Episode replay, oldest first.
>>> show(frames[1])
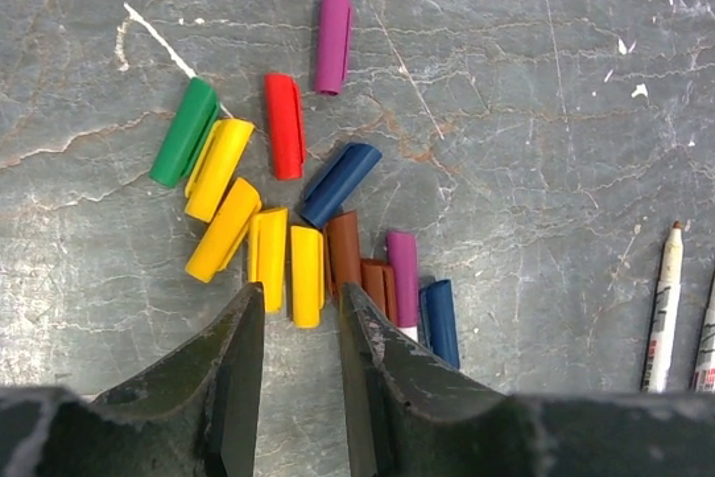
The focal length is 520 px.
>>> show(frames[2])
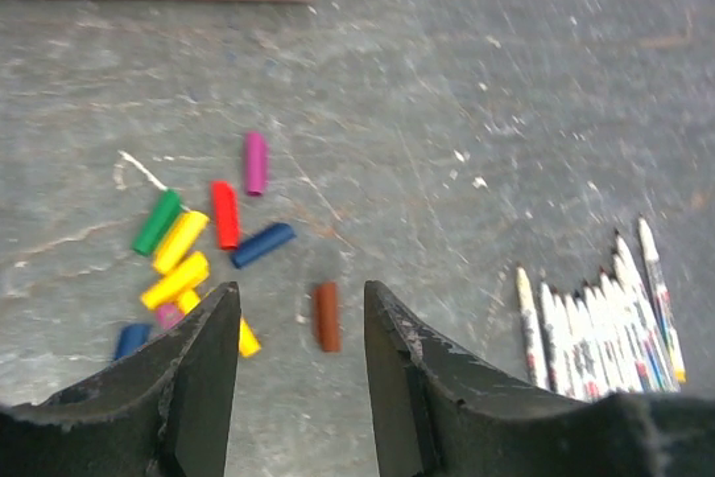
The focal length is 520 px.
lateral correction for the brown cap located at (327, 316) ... Right
